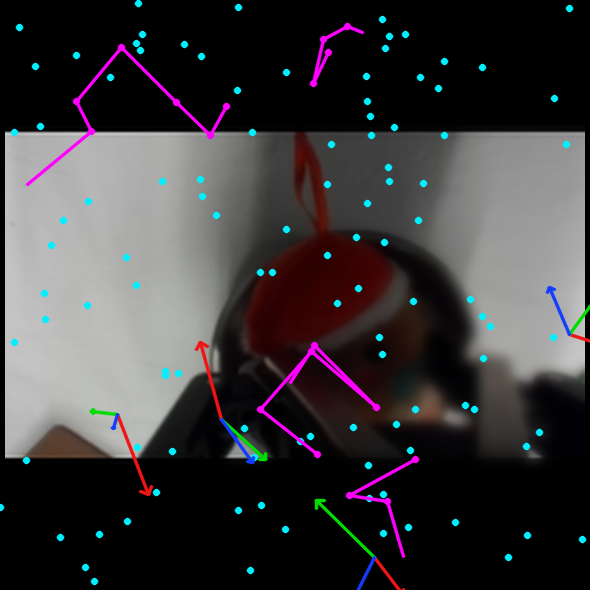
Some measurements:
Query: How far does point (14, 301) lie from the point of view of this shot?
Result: 18.3 centimetres.
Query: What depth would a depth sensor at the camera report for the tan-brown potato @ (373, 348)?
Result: 12.6 centimetres.
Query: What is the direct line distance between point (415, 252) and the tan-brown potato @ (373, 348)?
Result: 5.0 centimetres.
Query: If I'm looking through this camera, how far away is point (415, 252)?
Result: 14.3 centimetres.
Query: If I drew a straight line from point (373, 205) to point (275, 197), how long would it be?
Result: 5.8 centimetres.
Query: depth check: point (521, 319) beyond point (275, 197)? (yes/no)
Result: Yes.
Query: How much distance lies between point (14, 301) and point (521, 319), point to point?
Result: 31.8 centimetres.
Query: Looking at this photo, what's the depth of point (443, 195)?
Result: 18.5 centimetres.
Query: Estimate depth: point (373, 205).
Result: 18.4 centimetres.
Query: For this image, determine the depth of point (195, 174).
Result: 17.2 centimetres.
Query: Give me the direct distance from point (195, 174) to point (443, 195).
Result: 14.3 centimetres.
